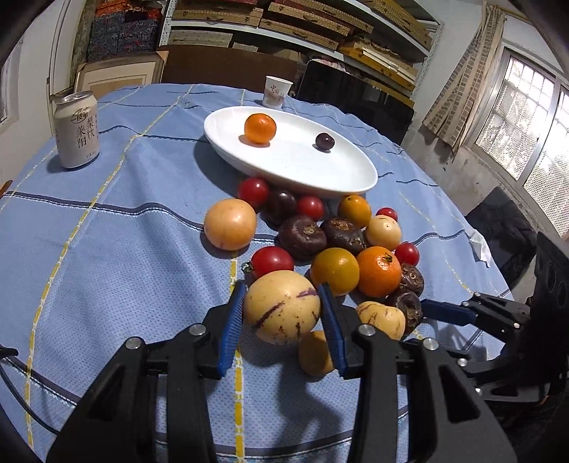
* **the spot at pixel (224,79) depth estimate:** 1.04 metres.
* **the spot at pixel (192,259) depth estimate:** 0.15 metres.
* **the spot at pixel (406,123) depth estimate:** 1.42 metres.
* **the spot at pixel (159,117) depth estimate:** 0.31 metres.
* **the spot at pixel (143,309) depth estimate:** 0.11 metres.
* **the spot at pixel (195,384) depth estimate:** 0.05 metres.
